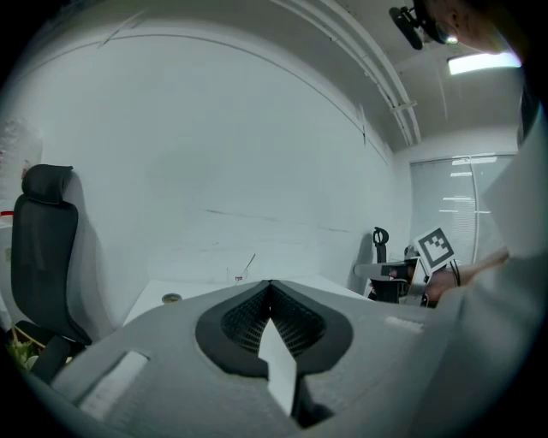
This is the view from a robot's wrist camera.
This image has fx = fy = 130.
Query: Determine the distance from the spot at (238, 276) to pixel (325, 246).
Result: 61.4 cm
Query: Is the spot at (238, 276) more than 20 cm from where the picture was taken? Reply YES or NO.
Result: YES
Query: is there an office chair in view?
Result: Yes, on the left.
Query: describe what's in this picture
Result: A fisheye wrist view of a room with a gripper at the bottom, a black office chair on the left against a white wall, and a person's arm near a black-and-white square marker on the right.
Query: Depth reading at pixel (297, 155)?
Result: 69.9 cm
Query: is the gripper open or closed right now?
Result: The black fingers look closed or nearly closed, with their tips close together.
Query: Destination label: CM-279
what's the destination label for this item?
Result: CM-279
